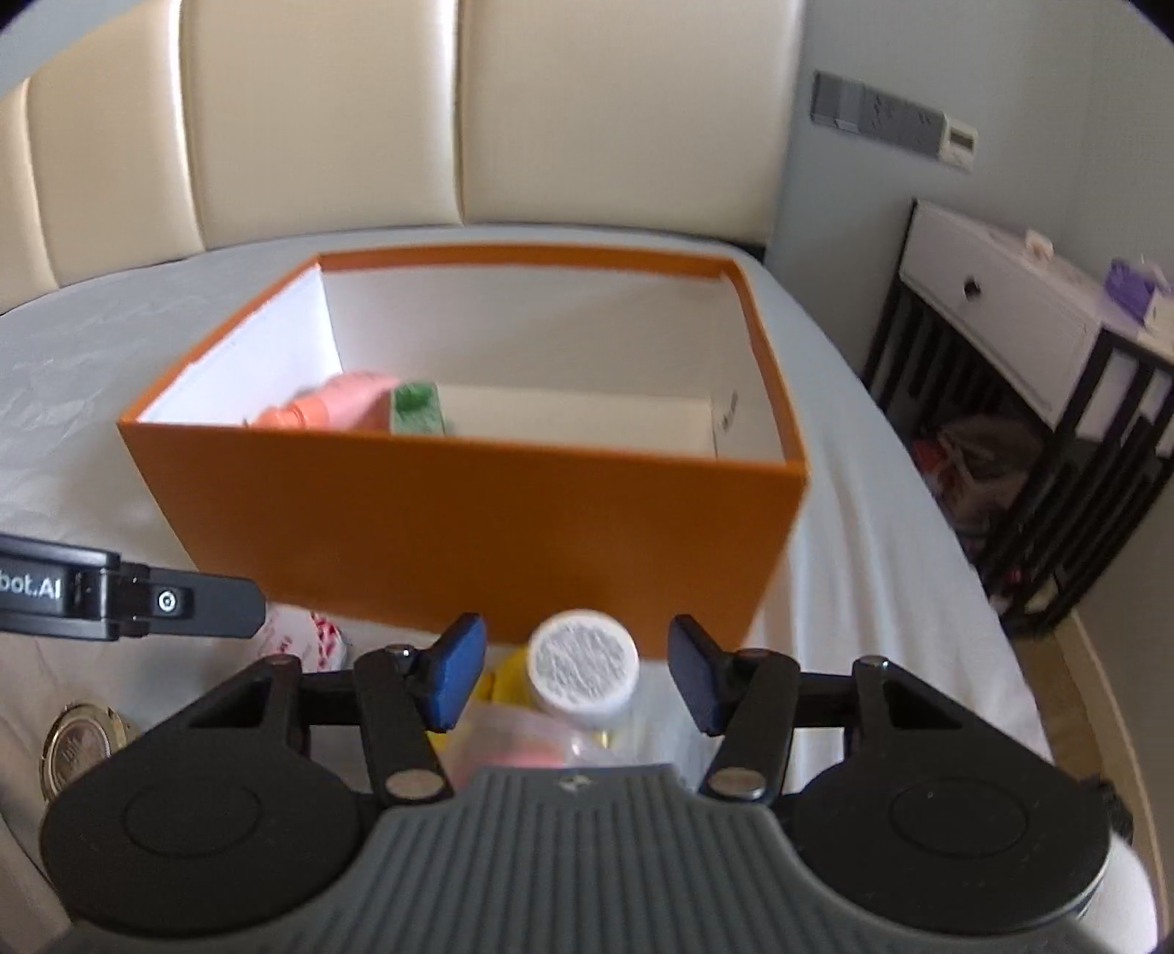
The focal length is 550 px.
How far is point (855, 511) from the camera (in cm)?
32.4
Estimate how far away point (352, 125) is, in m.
0.60
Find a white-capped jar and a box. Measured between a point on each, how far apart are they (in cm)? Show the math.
White-capped jar: at (580, 657), depth ≈ 18.6 cm
Box: at (621, 465), depth ≈ 16.7 cm
Gap in the image plane ≈ 6.7 cm
Depth gap = 18.6 - 16.7 = 1.9 cm
Total distance = sqrt(gap in the image plane^2 + depth gap^2) = sqrt(6.7^2 + 1.9^2) = 7.0 cm
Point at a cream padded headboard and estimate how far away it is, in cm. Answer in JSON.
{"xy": [193, 127], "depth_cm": 55.3}
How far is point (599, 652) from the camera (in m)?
0.19
